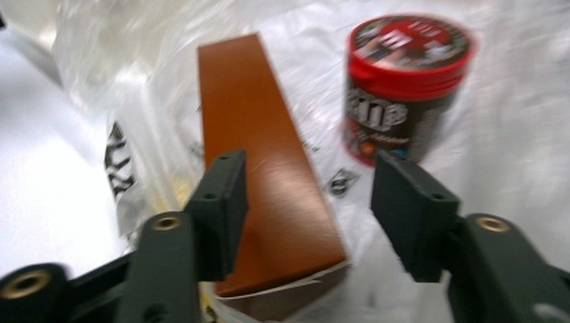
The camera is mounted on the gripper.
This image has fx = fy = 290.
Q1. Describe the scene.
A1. A long brown box lies between two black gripper fingers on a pale, crinkled surface. A dark brown container with a red lid stands to the right of it. Clear plastic is bunched up on the left.

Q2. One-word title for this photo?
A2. Grasping

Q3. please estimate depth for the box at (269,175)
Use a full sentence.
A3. Relative to the camera, the box at (269,175) sits at a depth of 13.2 centimeters.

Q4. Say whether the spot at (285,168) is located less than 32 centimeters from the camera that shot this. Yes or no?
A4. yes

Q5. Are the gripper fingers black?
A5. Yes, the gripper fingers are black.

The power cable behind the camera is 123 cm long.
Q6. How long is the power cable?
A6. The power cable is 123 cm long.

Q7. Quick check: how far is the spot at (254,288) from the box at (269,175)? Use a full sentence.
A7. In the real scene, the spot at (254,288) and the box at (269,175) are separated by 4.8 centimeters, point to point.

